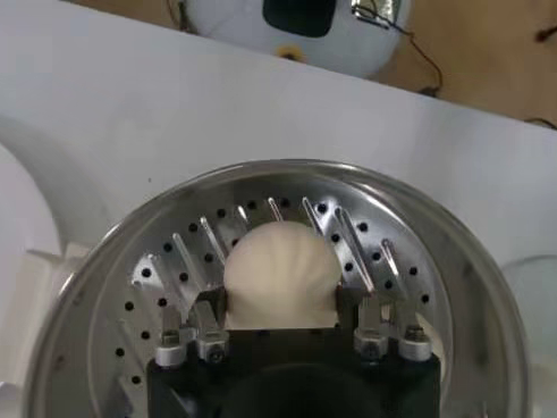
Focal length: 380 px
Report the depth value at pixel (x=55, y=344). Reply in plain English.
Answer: The camera is 8.1 inches from pixel (x=55, y=344).
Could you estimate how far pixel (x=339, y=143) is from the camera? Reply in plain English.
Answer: 16.7 inches.
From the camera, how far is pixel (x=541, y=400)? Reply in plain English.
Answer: About 18.5 inches from the camera.
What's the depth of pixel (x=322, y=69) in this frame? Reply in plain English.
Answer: Somewhere near 16.3 inches.
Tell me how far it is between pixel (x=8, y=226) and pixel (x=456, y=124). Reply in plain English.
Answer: Approximately 19.8 inches.
